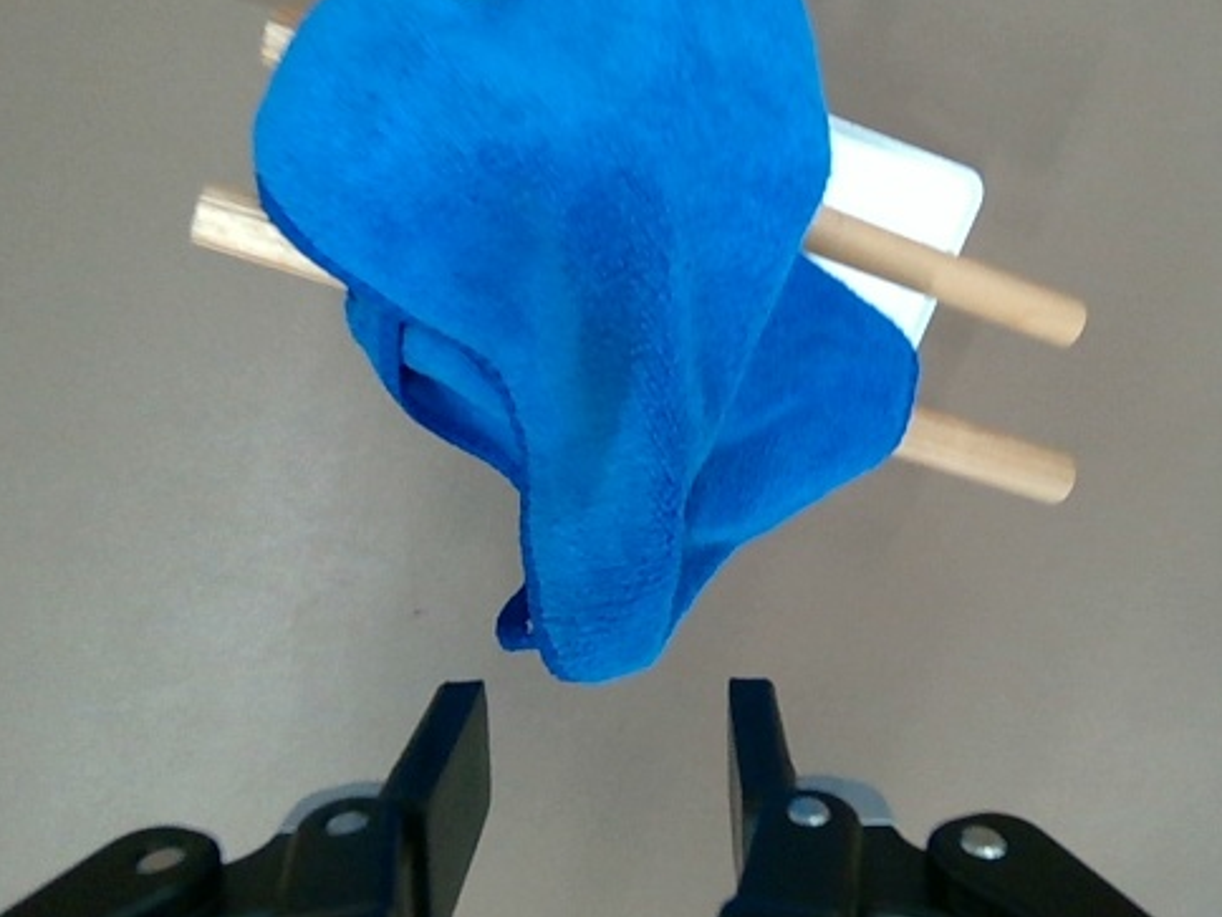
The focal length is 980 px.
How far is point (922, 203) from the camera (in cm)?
37.2
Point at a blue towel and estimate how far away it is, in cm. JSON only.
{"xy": [556, 175], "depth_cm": 18.6}
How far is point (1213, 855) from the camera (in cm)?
51.5
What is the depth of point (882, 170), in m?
0.366
